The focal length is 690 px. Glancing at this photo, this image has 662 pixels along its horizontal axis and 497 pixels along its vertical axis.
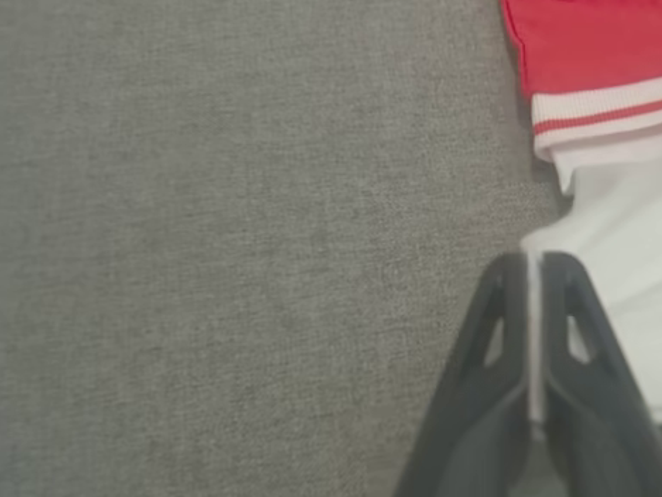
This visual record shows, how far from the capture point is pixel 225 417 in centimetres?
17.2

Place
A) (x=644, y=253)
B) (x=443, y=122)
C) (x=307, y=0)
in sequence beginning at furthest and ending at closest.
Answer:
1. (x=307, y=0)
2. (x=443, y=122)
3. (x=644, y=253)

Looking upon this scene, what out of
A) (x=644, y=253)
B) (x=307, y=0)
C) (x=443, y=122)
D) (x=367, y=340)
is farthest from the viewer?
(x=307, y=0)

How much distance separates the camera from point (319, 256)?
0.602 feet

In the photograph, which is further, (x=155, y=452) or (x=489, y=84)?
(x=489, y=84)

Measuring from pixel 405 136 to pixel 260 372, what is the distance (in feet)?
0.235

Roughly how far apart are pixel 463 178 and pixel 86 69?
11.5 centimetres

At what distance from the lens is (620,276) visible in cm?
12.9

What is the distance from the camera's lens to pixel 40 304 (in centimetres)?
19.4

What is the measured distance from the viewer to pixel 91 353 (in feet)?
0.608

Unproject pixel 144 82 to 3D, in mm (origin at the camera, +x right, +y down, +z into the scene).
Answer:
(-51, -47, 219)

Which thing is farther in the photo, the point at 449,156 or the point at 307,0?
the point at 307,0

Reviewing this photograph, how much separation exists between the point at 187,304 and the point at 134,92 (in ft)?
0.227

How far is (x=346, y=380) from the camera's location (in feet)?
0.557

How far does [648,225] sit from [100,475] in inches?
5.15

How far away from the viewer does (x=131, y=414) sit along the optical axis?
0.177 m

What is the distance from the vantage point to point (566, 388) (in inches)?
2.87

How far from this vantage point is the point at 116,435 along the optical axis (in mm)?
176

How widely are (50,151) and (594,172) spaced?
0.146m

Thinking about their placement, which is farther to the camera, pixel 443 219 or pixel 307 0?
pixel 307 0

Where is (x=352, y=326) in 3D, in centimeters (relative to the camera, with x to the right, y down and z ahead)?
(0.5, 1.9, 17.4)

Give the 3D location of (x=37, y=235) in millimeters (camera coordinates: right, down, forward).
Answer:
(-71, -4, 202)

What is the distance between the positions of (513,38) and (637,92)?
43 millimetres
